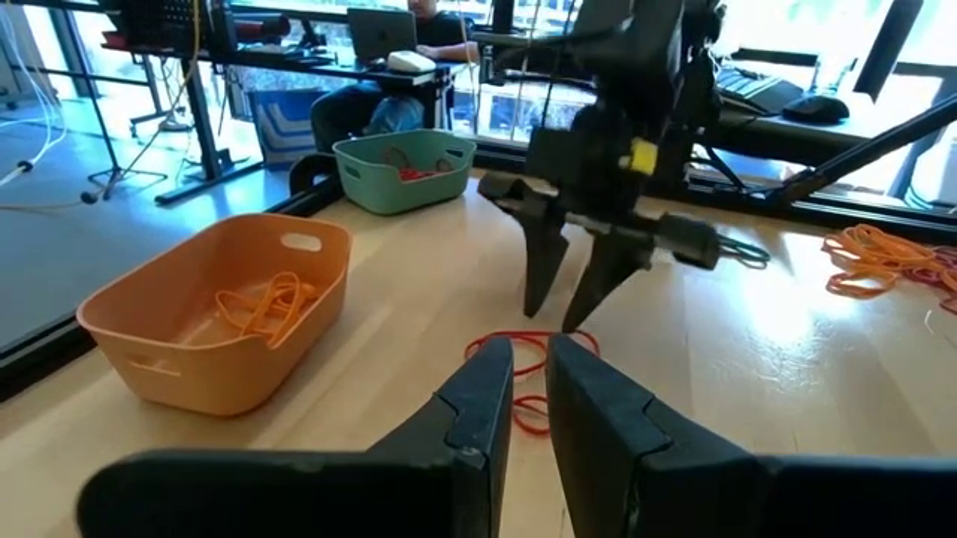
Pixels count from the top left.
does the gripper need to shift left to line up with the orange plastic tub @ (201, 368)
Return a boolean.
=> true
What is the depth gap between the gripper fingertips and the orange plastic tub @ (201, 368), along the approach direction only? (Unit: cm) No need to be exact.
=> 11
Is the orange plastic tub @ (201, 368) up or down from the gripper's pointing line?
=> down
